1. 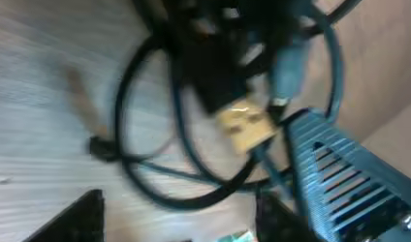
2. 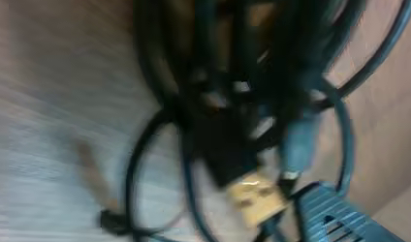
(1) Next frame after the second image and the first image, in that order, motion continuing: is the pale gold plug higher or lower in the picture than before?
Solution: higher
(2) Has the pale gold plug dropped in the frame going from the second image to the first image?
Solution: no
